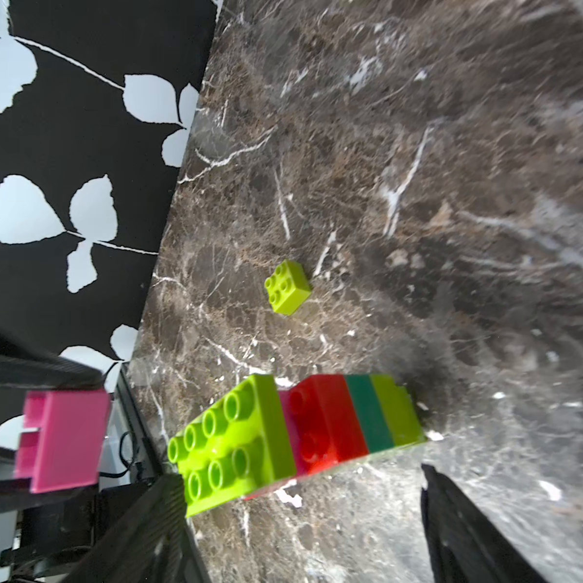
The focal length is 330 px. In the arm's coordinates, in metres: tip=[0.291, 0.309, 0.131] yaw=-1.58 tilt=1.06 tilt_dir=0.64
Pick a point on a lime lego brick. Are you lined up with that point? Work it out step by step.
Lime lego brick: pixel (396, 403)
Going straight down, the gripper lands at: (466, 453)
Offset right in the picture ≈ -0.021 m
Offset up in the picture ≈ 0.023 m
Picture right, in the arm's axes = (cos(yaw), sin(yaw)) = (cos(-1.58), sin(-1.58)) = (-0.009, -1.000)
Picture up, in the arm's axes = (-sin(yaw), cos(yaw)) = (1.000, -0.009)
Move = offset right × picture right + offset up × picture up = -0.021 × (-0.009, -1.000) + 0.023 × (1.000, -0.009) = (0.023, 0.021) m
New position = tip + move = (0.291, 0.309) + (0.023, 0.021) = (0.314, 0.330) m
Length of the move = √(0.023² + 0.021²) = 0.031 m
Lined up (within 0.02 m)? 0.031 ≥ 0.02, so no
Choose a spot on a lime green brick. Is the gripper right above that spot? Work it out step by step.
Lime green brick: pixel (231, 454)
Going straight down, the gripper lands at: (466, 453)
Offset right in the picture ≈ -0.029 m
Offset up in the picture ≈ 0.006 m
Picture right, in the arm's axes = (cos(yaw), sin(yaw)) = (cos(-1.58), sin(-1.58)) = (-0.009, -1.000)
Picture up, in the arm's axes = (-sin(yaw), cos(yaw)) = (1.000, -0.009)
Move = offset right × picture right + offset up × picture up = -0.029 × (-0.009, -1.000) + 0.006 × (1.000, -0.009) = (0.006, 0.029) m
New position = tip + move = (0.291, 0.309) + (0.006, 0.029) = (0.297, 0.338) m
Length of the move = √(0.006² + 0.029²) = 0.030 m
Lined up (within 0.02 m)? 0.030 ≥ 0.02, so no
